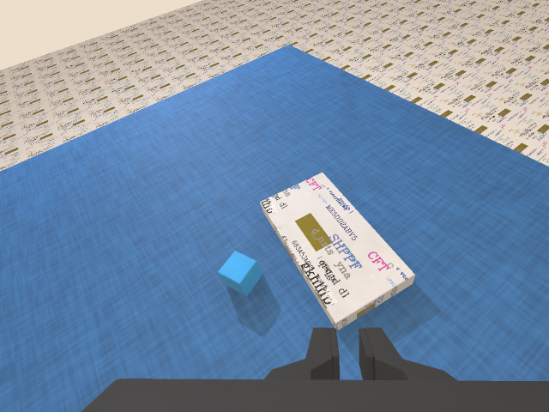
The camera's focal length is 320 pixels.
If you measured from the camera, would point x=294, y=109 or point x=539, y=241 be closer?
The closer one is point x=539, y=241.
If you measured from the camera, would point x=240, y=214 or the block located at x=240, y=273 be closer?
The closer one is the block located at x=240, y=273.
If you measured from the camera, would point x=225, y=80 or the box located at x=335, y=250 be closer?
The closer one is the box located at x=335, y=250.
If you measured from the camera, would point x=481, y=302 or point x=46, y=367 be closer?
The closer one is point x=481, y=302.
